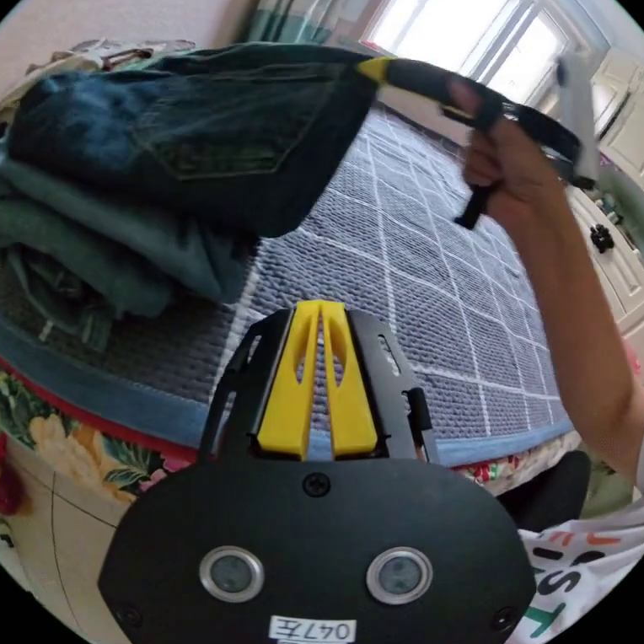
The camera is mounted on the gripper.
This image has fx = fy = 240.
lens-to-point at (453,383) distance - 35.3 cm.
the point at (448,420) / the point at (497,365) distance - 24.6 cm.
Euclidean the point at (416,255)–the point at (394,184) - 33.2 cm.
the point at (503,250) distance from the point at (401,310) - 94.3 cm.
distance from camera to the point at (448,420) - 31.5 cm.
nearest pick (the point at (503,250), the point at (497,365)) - The point at (497,365).
